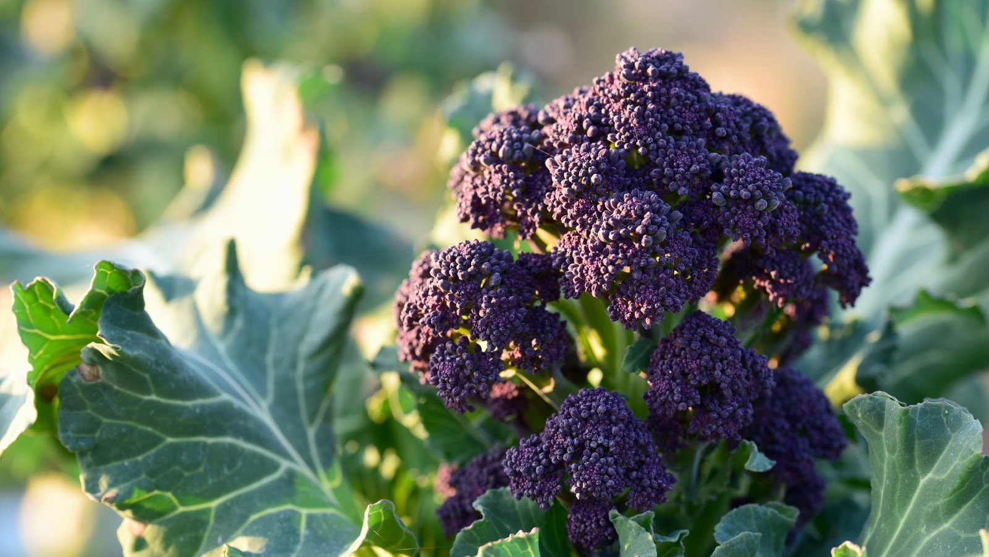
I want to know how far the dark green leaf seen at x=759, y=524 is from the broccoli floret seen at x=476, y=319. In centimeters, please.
Looks like 9.1 centimeters.

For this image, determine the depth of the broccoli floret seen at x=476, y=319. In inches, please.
13.3 inches.

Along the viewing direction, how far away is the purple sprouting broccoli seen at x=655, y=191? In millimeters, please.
342 millimeters or so.

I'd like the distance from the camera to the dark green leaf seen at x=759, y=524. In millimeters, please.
That's 346 millimeters.

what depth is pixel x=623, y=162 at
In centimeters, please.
Somewhere near 34.3 centimeters.

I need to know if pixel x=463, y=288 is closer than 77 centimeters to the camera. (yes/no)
Yes.

